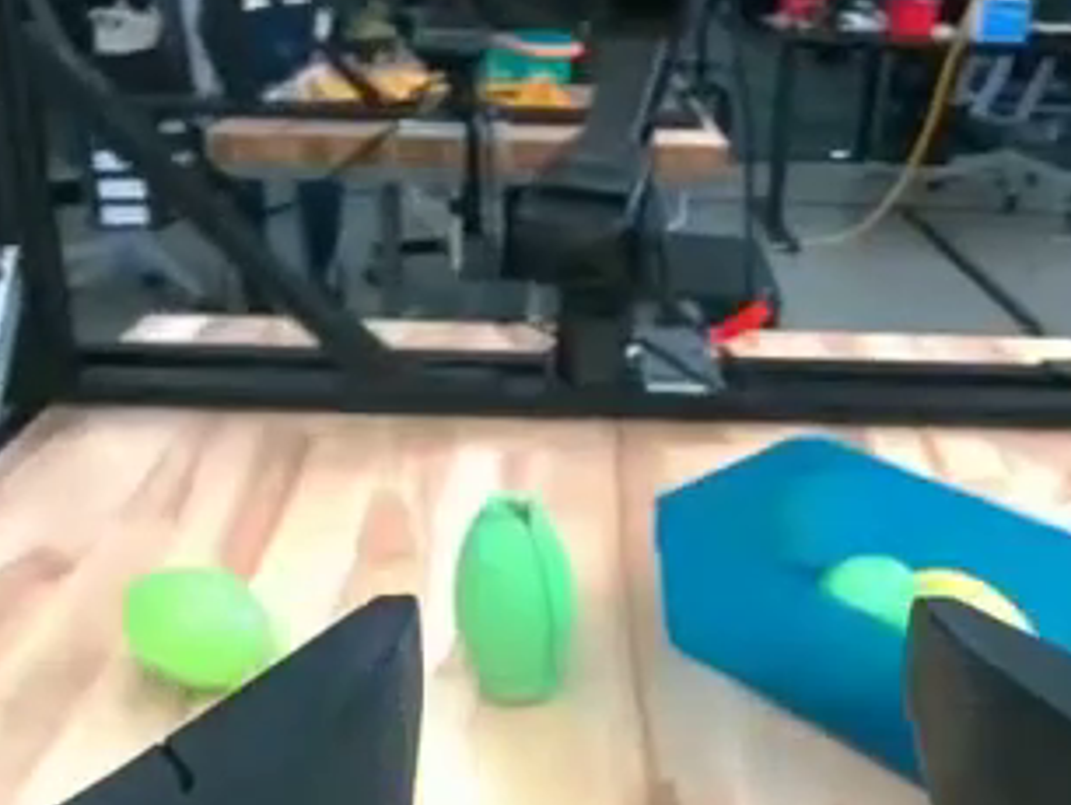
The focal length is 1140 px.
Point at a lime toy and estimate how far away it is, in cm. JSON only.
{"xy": [197, 628], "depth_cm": 46.5}
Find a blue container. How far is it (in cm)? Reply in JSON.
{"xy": [813, 505], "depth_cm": 57.8}
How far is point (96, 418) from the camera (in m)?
0.737
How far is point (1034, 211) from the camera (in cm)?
502.0
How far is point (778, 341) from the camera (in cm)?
88.3
